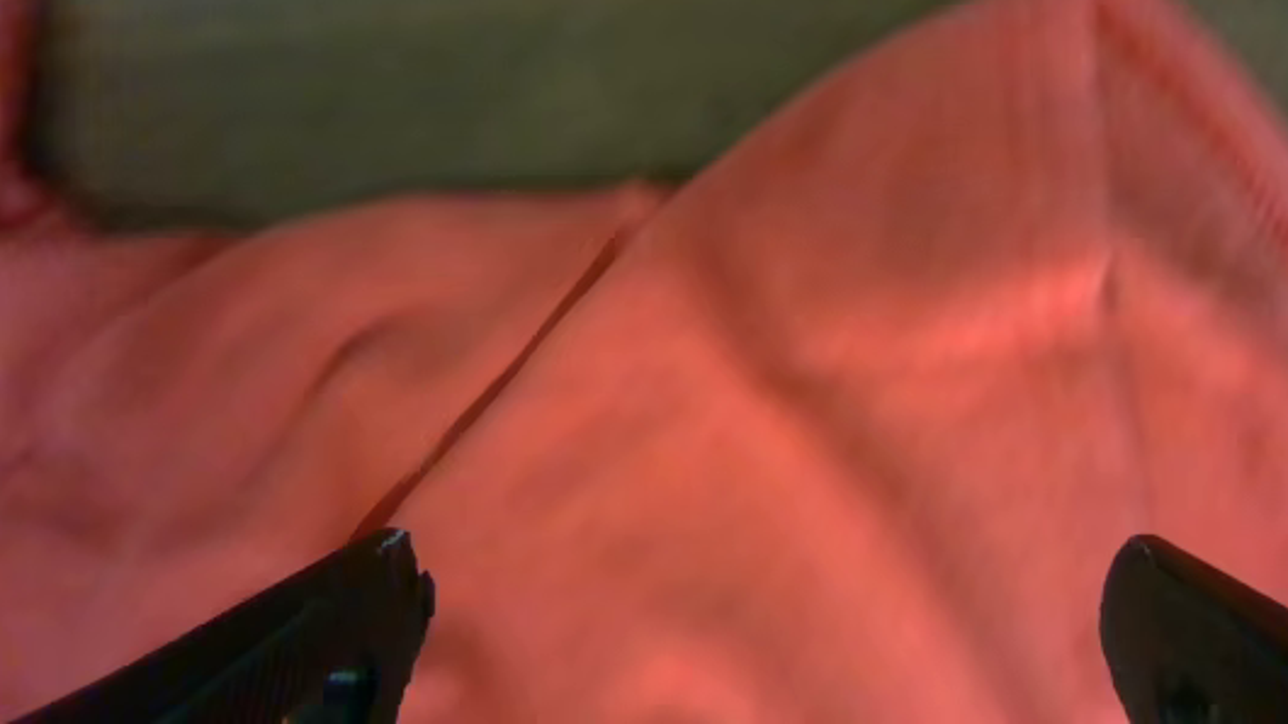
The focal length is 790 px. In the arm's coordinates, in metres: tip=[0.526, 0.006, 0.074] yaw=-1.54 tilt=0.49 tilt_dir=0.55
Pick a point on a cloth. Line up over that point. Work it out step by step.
Cloth: at (774, 419)
Where the gripper would land: (856, 444)
Offset right in the picture ≈ -0.019 m
Offset up in the picture ≈ 0.005 m
Picture right, in the arm's axes = (cos(yaw), sin(yaw)) = (cos(-1.54), sin(-1.54)) = (0.031, -1.000)
Picture up, in the arm's axes = (-sin(yaw), cos(yaw)) = (1.000, 0.031)
Move = offset right × picture right + offset up × picture up = -0.019 × (0.031, -1.000) + 0.005 × (1.000, 0.031) = (0.004, 0.019) m
Goal = tip + move = (0.526, 0.006) + (0.004, 0.019) = (0.530, 0.025) m
Distance to move = √(0.004² + 0.019²) = 0.019 m
Lined up to begin with (within 0.02 m)? 0.019 < 0.02, so yes
